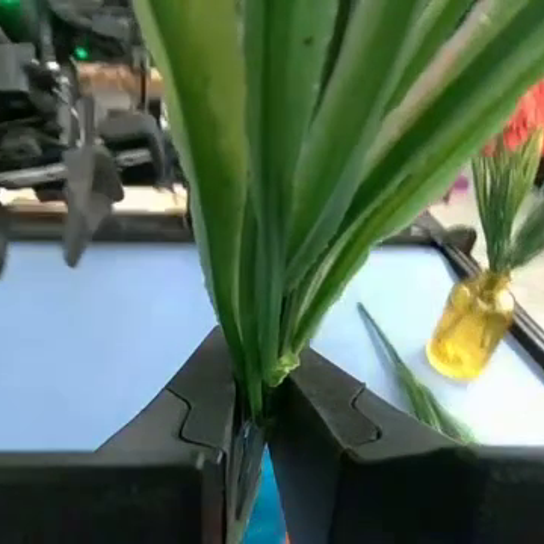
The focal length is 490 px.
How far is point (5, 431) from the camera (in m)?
0.44
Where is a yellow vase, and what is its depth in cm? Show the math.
Pixel: (479, 307)
Endpoints: (451, 376), (495, 273)
Span in pixels = sqrt((495 - 451)**2 + (376 - 273)**2) = 112 px
Physical span ~ 12.4 cm
Depth = focal length * physical span / span in pixels = 490 * 12.4 / 112 = 54.2 cm
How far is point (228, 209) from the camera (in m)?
0.08
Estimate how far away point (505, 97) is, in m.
0.08
